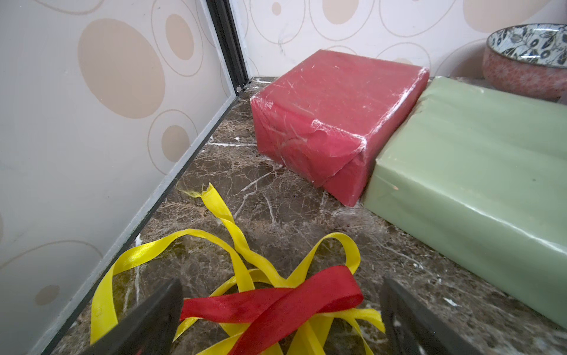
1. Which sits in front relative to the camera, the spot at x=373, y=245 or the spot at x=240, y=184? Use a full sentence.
Comparing the spot at x=373, y=245 and the spot at x=240, y=184, the smaller distance from the camera belongs to the spot at x=373, y=245.
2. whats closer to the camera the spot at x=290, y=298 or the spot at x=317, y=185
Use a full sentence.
The spot at x=290, y=298 and the spot at x=317, y=185 differ in depth, and the closer of them is the spot at x=290, y=298.
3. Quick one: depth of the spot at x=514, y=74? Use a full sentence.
Along the camera's viewing axis, the spot at x=514, y=74 is 222 millimetres out.
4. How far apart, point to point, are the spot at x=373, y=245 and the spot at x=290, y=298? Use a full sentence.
The real-world distance between the spot at x=373, y=245 and the spot at x=290, y=298 is approximately 89 millimetres.
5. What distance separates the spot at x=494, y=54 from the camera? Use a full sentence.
The spot at x=494, y=54 lies at roughly 233 millimetres from the camera.
